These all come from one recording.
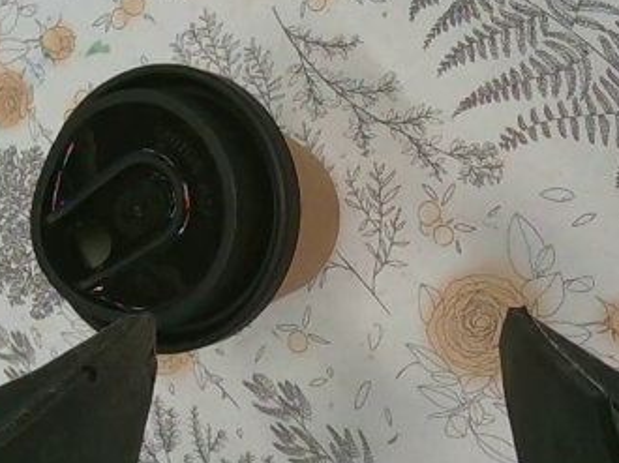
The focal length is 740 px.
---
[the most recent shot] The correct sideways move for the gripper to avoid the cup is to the right.
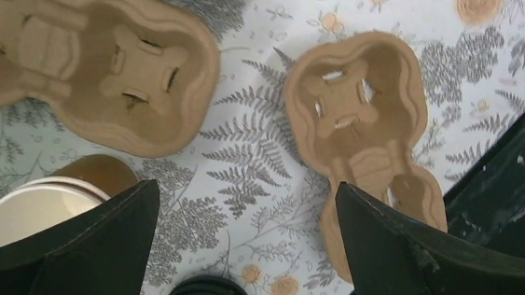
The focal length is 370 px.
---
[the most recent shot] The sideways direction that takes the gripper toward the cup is left.
